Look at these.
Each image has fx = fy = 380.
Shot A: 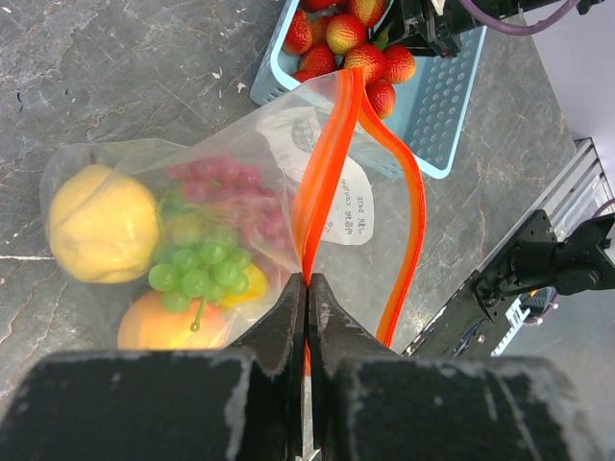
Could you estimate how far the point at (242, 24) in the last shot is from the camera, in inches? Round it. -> 14 inches
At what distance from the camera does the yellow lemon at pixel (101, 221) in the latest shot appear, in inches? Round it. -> 10 inches
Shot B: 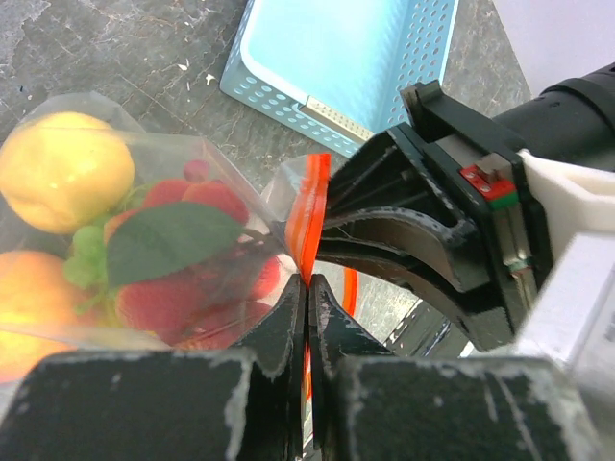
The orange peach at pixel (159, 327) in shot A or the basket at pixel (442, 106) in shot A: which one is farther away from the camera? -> the basket
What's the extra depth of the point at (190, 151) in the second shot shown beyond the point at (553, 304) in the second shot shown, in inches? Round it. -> 11 inches
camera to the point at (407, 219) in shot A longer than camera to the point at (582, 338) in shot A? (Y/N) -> N
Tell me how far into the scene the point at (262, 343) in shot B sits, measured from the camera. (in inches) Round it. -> 3 inches
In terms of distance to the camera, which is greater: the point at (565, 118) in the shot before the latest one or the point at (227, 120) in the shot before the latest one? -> the point at (565, 118) in the shot before the latest one
